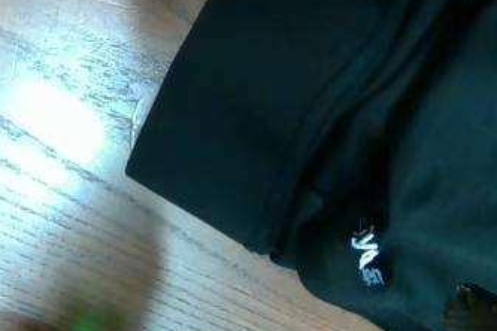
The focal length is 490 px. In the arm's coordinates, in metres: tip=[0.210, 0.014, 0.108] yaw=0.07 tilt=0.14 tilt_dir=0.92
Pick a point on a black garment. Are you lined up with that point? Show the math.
Black garment: at (426, 85)
Spot straight below the gripper: (188, 122)
Error right in the picture ~ 0.091 m
Error up in the picture ~ 0.021 m
Picture right, in the arm's axes = (cos(yaw), sin(yaw)) = (cos(0.07), sin(0.07)) = (0.998, 0.070)
Picture up, in the arm's axes = (-sin(yaw), cos(yaw)) = (-0.070, 0.998)
Move = error right * picture right + error up * picture up = 0.091 * (0.998, 0.070) + 0.021 * (-0.070, 0.998) = (0.089, 0.027) m
New position = tip + move = (0.210, 0.014) + (0.089, 0.027) = (0.299, 0.041) m
Length of the move = sqrt(0.089**2 + 0.027**2) = 0.093 m
Lined up (within 0.02 m)? 0.093 >= 0.02, so no
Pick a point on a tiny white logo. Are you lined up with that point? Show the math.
Tiny white logo: at (363, 237)
Spot straight below the gripper: (188, 122)
Error right in the picture ~ 0.070 m
Error up in the picture ~ -0.041 m
Picture right, in the arm's axes = (cos(yaw), sin(yaw)) = (cos(0.07), sin(0.07)) = (0.998, 0.070)
Picture up, in the arm's axes = (-sin(yaw), cos(yaw)) = (-0.070, 0.998)
Move = error right * picture right + error up * picture up = 0.070 * (0.998, 0.070) + (-0.041) * (-0.070, 0.998) = (0.073, -0.036) m
New position = tip + move = (0.210, 0.014) + (0.073, -0.036) = (0.283, -0.022) m
Length of the move = sqrt(0.073**2 + (-0.036)**2) = 0.081 m
Lined up (within 0.02 m)? 0.081 >= 0.02, so no
